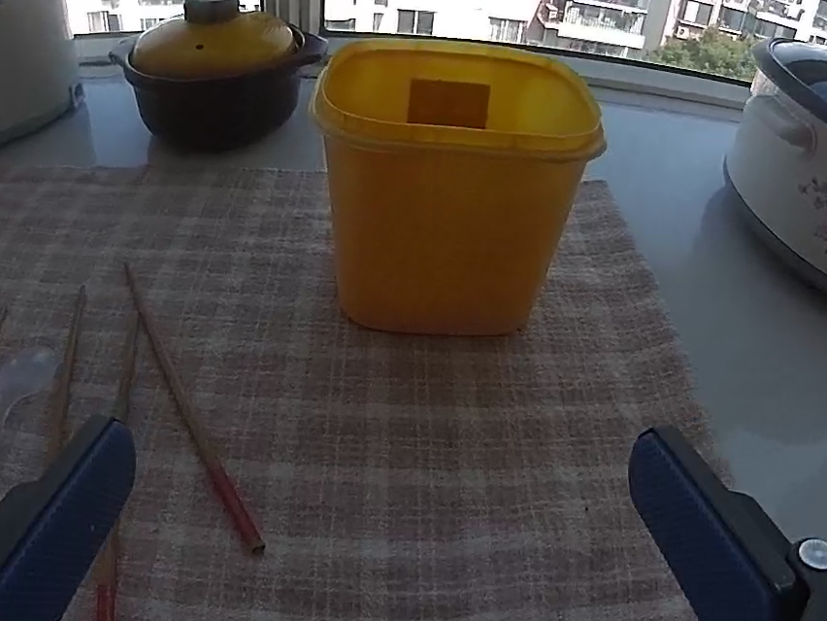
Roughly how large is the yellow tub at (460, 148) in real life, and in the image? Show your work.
Actual size: about 17.1 cm
Edge pixels: (448, 333), (461, 43)
Apparent size = sqrt((461 - 448)^2 + (333 - 43)^2) = 290 px
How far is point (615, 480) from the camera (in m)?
0.276
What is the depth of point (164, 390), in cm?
30.8
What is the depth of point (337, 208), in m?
0.303
